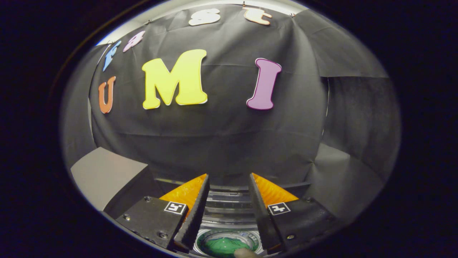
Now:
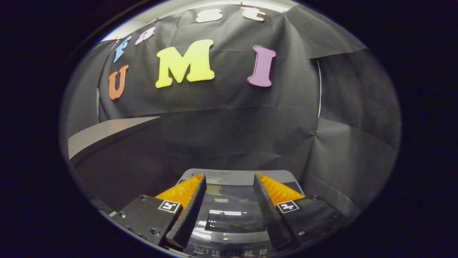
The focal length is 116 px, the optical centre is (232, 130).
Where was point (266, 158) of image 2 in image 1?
hidden
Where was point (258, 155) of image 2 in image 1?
hidden
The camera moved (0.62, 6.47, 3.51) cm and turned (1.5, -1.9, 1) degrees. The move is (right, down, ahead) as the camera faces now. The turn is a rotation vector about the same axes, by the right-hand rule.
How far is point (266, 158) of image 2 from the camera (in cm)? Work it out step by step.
In image 1: hidden, so can't triangulate
Estimated depth ≈ 59.3 cm
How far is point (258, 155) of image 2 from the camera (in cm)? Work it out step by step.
In image 1: hidden, so can't triangulate
Estimated depth ≈ 59.0 cm
